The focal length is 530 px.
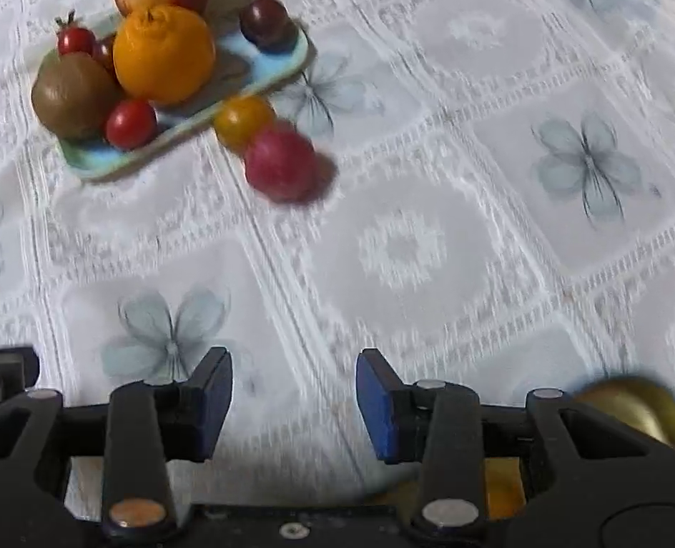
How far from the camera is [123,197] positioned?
1.036 ft

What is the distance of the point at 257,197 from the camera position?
1.010 ft

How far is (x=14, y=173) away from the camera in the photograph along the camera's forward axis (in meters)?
0.320

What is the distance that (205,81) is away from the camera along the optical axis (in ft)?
1.073

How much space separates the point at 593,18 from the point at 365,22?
0.175m

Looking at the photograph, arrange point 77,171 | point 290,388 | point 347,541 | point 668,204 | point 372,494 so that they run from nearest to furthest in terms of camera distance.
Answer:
point 347,541
point 372,494
point 290,388
point 668,204
point 77,171

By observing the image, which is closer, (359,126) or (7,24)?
(359,126)

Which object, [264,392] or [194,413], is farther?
[264,392]

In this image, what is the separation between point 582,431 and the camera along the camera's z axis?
0.267 feet

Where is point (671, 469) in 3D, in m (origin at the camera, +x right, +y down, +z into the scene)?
(0.048, 0.029, 0.061)

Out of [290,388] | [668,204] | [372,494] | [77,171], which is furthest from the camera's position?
[77,171]

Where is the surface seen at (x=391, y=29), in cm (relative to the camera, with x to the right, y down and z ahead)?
(4.0, -17.2, 34.8)

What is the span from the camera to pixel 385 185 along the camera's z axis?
0.299 meters

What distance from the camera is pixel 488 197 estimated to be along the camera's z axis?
290mm

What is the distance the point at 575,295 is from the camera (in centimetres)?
26.4

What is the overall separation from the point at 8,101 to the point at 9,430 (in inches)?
14.87

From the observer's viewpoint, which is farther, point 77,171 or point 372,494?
point 77,171

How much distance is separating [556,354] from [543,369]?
11mm

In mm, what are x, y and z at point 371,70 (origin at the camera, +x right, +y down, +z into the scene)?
(24, -132, 330)

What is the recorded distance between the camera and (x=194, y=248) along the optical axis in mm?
298

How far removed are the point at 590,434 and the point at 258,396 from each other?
0.652ft

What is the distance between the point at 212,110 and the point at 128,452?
29.4cm

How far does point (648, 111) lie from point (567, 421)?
32.2 centimetres
